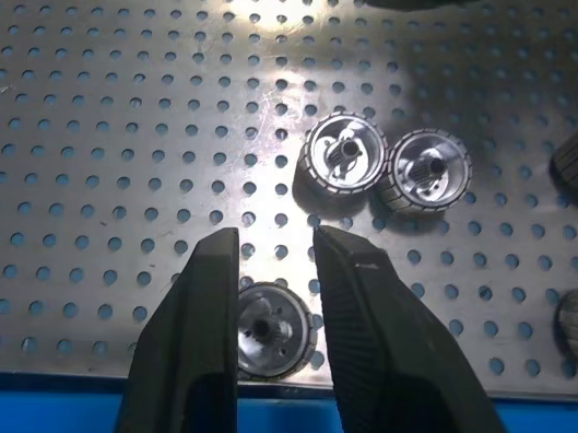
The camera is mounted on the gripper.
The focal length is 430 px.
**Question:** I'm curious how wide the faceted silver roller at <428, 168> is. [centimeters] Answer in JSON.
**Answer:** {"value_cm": 3.5}

